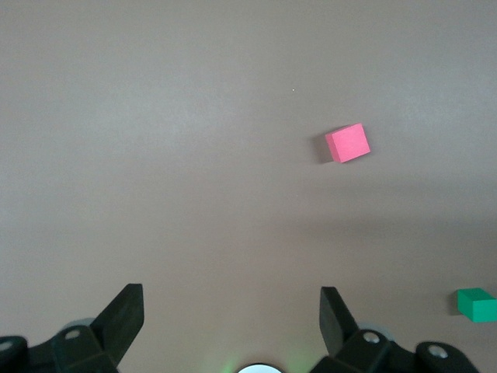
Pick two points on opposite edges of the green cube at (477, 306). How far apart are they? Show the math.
Actual span ≈ 7.1 cm
Edges: (477, 288), (477, 322)
Span in pixels = 322 - 288 = 34 px
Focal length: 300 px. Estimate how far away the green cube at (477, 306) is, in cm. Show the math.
Distance = focal length · actual span / span in pixels = 300 · 7.1 / 34 = 62.6 cm
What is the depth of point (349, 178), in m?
0.641
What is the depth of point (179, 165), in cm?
65.0
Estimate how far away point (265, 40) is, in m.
0.605
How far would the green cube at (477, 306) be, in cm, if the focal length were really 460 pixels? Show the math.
Distance = focal length · actual span / span in pixels = 460 · 7.1 / 34 = 96.1 cm
